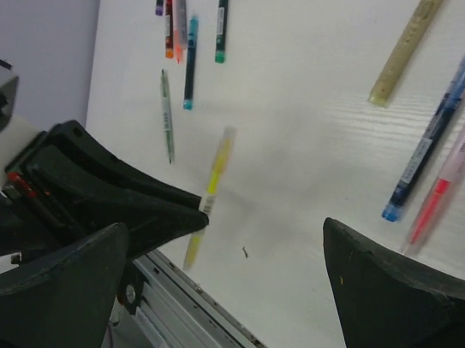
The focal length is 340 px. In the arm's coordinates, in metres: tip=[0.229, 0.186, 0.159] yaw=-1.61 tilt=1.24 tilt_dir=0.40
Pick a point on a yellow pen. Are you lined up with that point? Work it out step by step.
Yellow pen: at (223, 151)
Spot straight below the gripper: (379, 230)
Error right in the image ≈ -0.167 m
Error up in the image ≈ 0.089 m
Image right, in the arm's axes = (cos(yaw), sin(yaw)) = (cos(-1.61), sin(-1.61)) = (-0.039, -0.999)
Image up, in the arm's axes = (-sin(yaw), cos(yaw)) = (0.999, -0.039)
Move = error right * image right + error up * image up = -0.167 * (-0.039, -0.999) + 0.089 * (0.999, -0.039) = (0.095, 0.163) m
Target = tip + move = (0.229, 0.186) + (0.095, 0.163) = (0.324, 0.349) m
Distance to move = sqrt(0.095^2 + 0.163^2) = 0.189 m
Lined up (within 0.02 m)? 0.189 >= 0.02, so no
